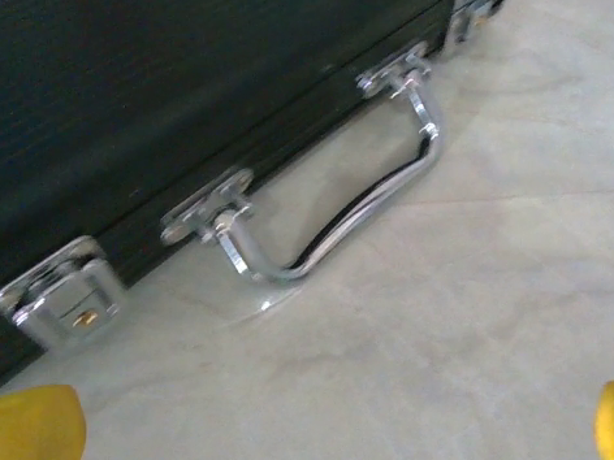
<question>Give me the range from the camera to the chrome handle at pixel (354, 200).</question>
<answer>193 millimeters.</answer>
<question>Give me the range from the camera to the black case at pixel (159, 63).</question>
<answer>147 millimeters.</answer>
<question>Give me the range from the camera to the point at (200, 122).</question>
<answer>146 millimeters.</answer>
